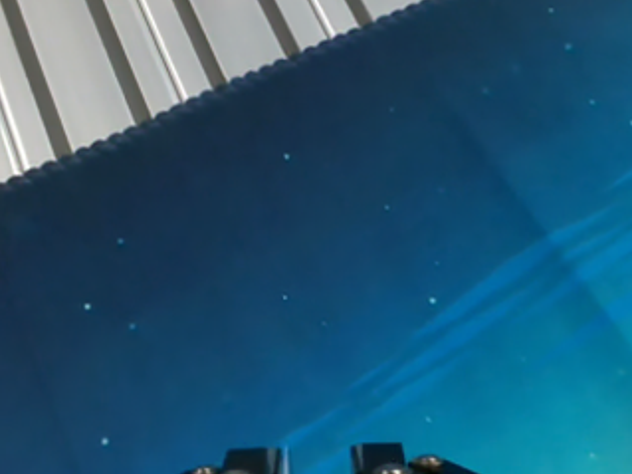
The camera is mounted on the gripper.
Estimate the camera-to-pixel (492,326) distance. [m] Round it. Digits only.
0.38
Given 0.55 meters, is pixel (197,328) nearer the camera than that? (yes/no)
Yes.
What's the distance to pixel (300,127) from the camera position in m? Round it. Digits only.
0.42
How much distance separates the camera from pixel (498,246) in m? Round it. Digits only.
0.39
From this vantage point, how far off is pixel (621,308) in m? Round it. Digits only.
0.38
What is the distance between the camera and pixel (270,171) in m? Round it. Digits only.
0.41
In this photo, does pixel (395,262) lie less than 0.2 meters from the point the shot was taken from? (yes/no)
No.
